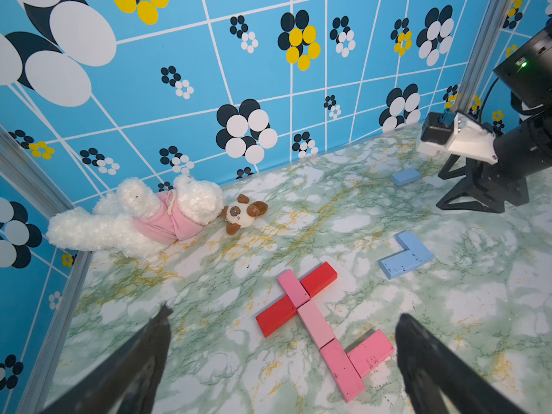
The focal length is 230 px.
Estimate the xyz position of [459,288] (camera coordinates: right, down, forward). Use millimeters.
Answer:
(297, 123, 381)

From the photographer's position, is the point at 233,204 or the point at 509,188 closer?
the point at 509,188

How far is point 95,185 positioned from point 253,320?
49.0 cm

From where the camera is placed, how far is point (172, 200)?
44.2cm

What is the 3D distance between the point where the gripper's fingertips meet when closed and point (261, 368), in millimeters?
301

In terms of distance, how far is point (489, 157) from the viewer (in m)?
0.295

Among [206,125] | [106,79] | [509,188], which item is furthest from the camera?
[206,125]

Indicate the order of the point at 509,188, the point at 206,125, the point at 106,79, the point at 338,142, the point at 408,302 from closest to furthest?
the point at 509,188 → the point at 408,302 → the point at 106,79 → the point at 206,125 → the point at 338,142

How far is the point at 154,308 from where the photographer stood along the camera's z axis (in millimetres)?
422

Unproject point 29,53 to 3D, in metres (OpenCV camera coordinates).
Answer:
(-0.419, -0.243, 0.384)

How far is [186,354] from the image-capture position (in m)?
0.369

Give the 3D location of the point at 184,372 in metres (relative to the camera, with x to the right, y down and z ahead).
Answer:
(-0.134, 0.226, 0.353)

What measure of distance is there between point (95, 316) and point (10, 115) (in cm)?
38.0

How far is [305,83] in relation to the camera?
1.919ft

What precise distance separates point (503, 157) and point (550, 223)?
0.290 m

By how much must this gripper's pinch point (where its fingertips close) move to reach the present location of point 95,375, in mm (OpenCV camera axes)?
(-50, -3, -32)

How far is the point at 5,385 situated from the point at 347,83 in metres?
0.881

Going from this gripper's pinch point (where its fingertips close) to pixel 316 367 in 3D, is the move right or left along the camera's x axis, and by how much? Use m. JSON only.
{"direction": "right", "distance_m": 0.056}

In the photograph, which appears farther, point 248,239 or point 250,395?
point 248,239

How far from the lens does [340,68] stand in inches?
23.25

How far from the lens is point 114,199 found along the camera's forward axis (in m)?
0.488

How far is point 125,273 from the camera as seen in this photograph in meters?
0.475

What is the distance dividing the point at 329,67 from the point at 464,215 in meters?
0.445

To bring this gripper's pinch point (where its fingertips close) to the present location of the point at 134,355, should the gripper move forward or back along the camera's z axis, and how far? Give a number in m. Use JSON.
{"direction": "back", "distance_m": 0.020}

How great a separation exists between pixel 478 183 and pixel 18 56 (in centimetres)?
73.9

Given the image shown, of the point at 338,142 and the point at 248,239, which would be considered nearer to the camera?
the point at 248,239

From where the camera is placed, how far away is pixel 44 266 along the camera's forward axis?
0.490 meters
